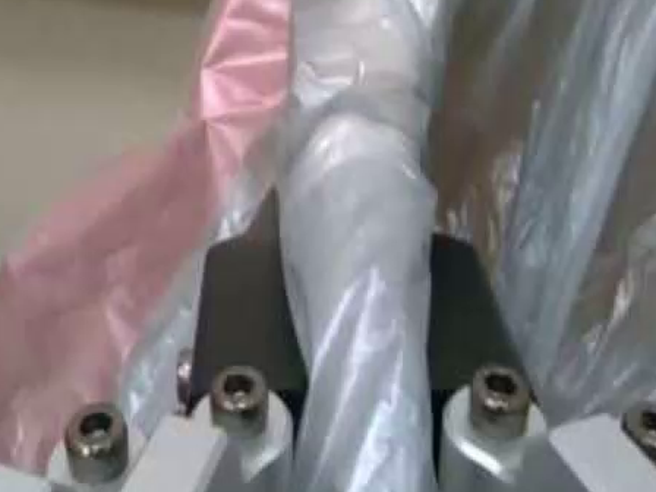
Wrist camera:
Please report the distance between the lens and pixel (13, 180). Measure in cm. It's 32.6 centimetres away.
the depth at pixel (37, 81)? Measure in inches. Looks like 12.3 inches.
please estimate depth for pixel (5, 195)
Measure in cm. Its depth is about 32.8 centimetres.
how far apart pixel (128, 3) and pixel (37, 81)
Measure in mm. roughly 50 millimetres
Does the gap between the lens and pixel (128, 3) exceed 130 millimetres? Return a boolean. True
